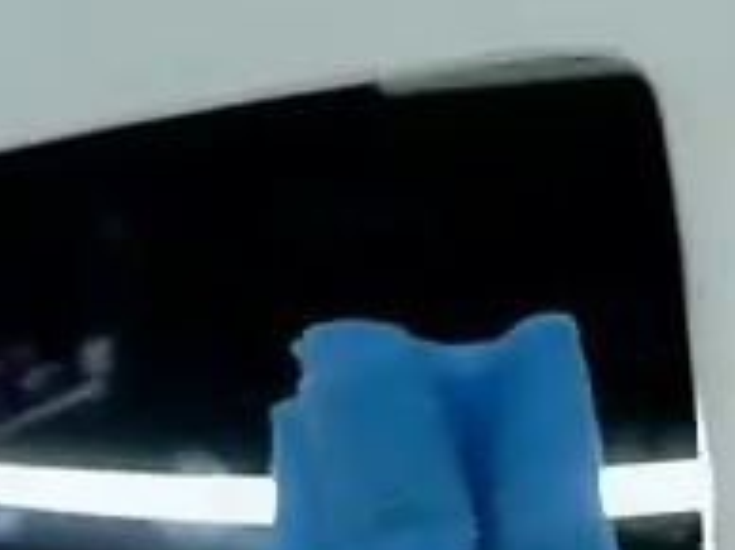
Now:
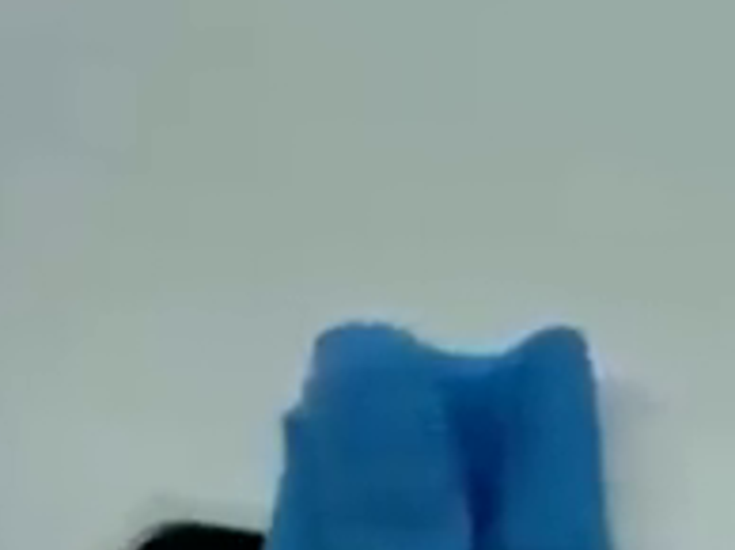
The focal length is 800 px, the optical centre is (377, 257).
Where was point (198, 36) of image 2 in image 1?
out of view
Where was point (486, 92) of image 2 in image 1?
out of view
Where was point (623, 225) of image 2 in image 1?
out of view
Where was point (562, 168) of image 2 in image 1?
out of view
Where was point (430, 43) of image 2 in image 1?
out of view
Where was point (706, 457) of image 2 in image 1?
[210, 62]
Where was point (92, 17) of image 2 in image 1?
out of view
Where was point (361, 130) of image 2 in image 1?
out of view
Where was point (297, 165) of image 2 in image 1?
out of view
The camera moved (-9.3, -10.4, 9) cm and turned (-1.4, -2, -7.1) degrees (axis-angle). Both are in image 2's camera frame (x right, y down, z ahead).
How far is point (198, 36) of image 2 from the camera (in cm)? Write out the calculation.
Same point in image 1: out of view, so can't triangulate
Depth by eye ≈ 23.1 cm
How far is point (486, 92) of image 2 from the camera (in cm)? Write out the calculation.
Same point in image 1: out of view, so can't triangulate
Depth by eye ≈ 19.0 cm
